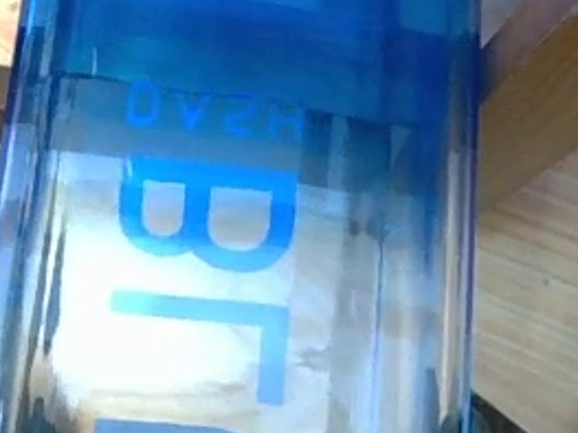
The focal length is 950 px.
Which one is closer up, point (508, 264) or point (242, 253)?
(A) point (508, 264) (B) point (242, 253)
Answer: (B)
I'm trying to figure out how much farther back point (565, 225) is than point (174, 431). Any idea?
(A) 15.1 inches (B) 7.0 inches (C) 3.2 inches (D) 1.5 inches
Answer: (C)
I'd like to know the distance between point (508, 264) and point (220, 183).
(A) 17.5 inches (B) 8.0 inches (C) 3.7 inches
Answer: (C)
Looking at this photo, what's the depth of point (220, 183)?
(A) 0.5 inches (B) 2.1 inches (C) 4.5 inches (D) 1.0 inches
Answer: (C)
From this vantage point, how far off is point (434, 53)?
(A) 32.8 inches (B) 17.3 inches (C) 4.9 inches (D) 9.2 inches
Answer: (C)
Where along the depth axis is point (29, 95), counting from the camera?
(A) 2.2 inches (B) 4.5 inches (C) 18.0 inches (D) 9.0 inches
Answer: (B)
